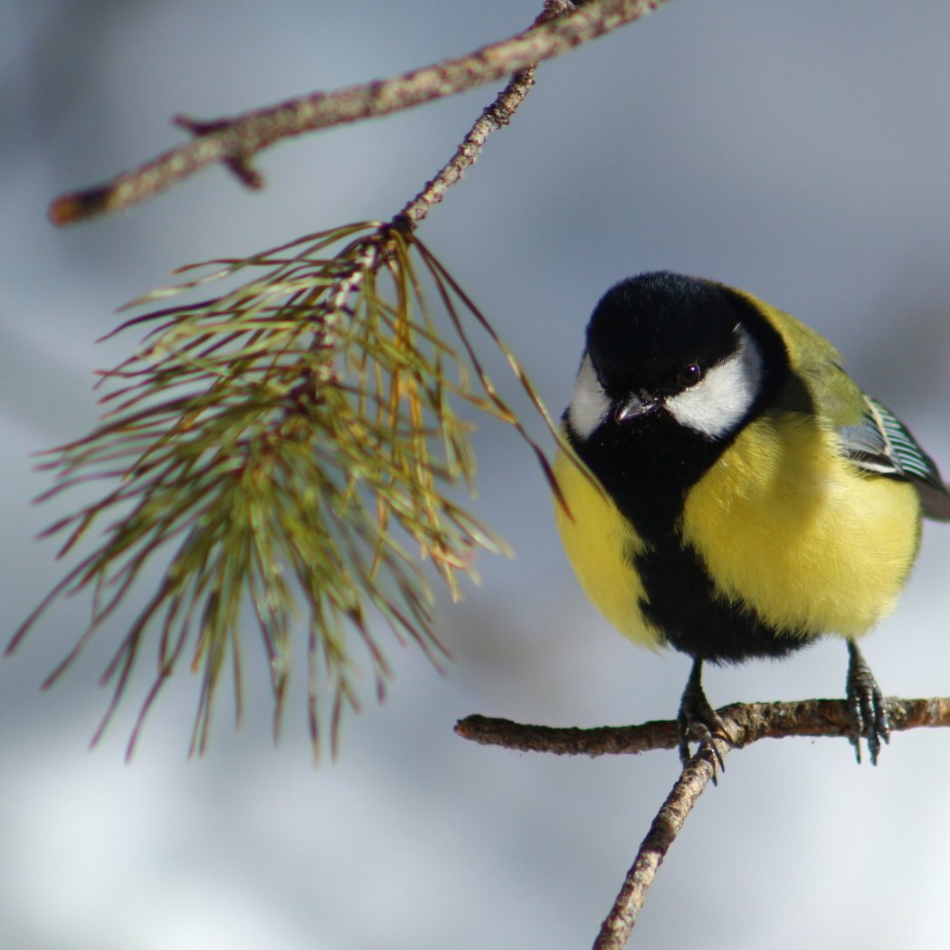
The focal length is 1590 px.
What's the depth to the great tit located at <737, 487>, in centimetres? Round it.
27 centimetres
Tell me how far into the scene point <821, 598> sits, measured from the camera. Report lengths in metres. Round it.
0.27 metres
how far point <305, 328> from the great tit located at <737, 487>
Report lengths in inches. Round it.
4 inches
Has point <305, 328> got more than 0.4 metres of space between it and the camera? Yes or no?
no
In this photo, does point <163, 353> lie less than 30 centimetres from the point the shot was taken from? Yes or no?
yes
